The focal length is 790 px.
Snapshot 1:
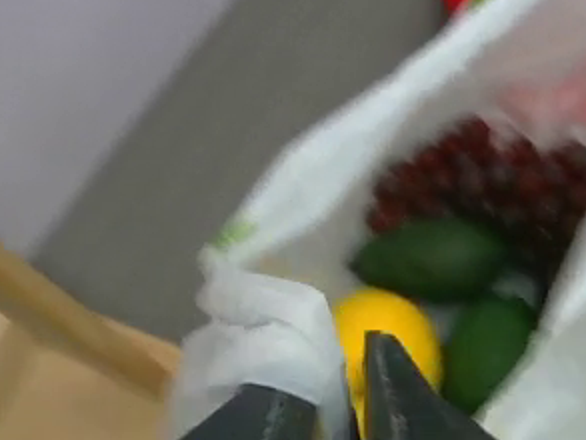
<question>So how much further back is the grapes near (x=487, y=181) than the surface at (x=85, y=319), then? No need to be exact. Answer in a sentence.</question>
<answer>Compared with the surface at (x=85, y=319), the grapes near (x=487, y=181) are farther from the lens by 111 mm.</answer>
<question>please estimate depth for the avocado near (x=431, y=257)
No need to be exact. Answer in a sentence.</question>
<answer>The avocado near (x=431, y=257) lies at roughly 476 mm from the camera.</answer>
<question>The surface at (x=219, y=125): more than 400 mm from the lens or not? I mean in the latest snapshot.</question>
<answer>yes</answer>
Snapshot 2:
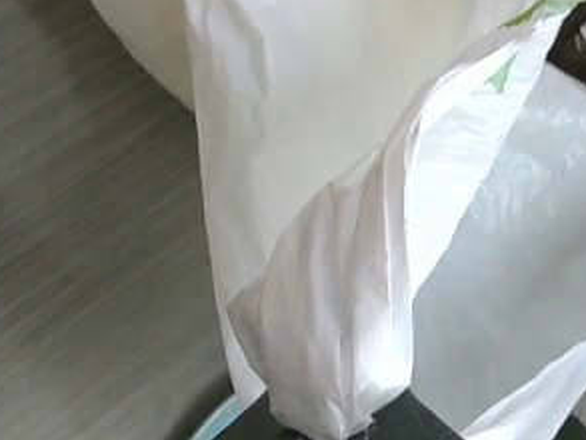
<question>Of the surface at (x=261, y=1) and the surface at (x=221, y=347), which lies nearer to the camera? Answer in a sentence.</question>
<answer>Weighing the surface at (x=261, y=1) against the surface at (x=221, y=347) for camera distance, the nearer is the surface at (x=261, y=1).</answer>
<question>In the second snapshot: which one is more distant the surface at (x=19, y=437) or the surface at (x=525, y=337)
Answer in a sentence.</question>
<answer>Of the surface at (x=19, y=437) and the surface at (x=525, y=337), the one sitting further away is the surface at (x=19, y=437).</answer>
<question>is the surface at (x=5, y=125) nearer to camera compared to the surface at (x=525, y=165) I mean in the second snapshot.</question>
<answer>no</answer>
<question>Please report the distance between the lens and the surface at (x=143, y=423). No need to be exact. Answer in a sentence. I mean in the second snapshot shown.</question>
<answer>The camera's distance to the surface at (x=143, y=423) comes out to 324 mm.</answer>
